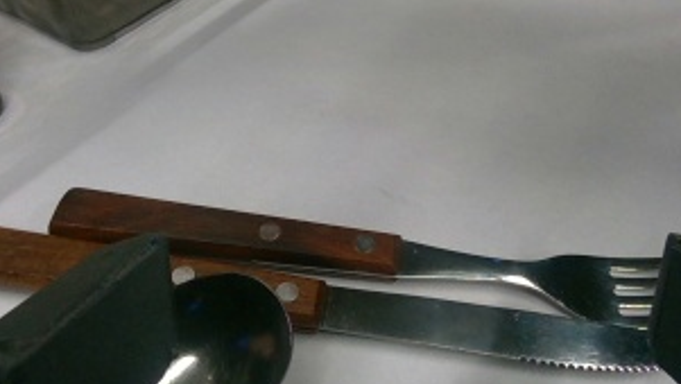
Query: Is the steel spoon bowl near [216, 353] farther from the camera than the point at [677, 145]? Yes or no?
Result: no
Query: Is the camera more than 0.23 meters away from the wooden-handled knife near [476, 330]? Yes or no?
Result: no
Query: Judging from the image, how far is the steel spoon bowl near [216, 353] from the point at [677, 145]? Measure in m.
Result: That's roughly 0.184 meters.
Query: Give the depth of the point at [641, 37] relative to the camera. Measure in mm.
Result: Roughly 233 millimeters from the viewpoint.
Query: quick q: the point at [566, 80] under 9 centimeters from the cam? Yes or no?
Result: no
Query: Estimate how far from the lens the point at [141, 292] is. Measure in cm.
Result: The depth is 7.8 centimeters.
